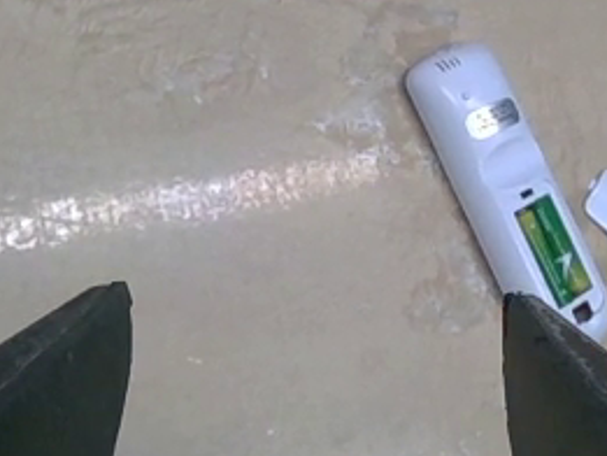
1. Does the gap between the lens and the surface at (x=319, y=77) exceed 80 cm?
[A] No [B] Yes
A
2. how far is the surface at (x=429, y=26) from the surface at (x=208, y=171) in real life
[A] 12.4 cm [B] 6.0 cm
A
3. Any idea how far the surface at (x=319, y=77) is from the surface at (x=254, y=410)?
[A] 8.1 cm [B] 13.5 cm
B
